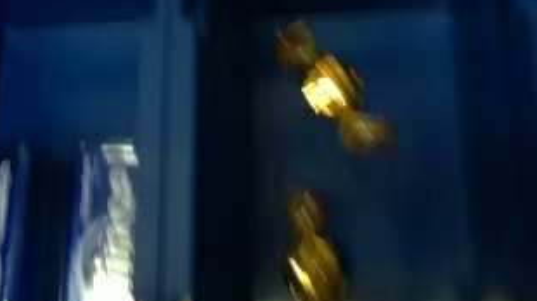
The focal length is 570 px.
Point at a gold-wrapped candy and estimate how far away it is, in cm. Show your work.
Pixel: (333, 87)
Edges: (281, 31), (383, 146)
Apparent size = sqrt((383 - 281)^2 + (146 - 31)^2) = 154 px
Actual size ≈ 6.1 cm
Distance = focal length * actual size / apparent size = 570 * 6.1 / 154 = 22.6 cm
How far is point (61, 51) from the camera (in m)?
0.225
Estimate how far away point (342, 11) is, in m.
0.223
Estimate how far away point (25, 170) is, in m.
0.182
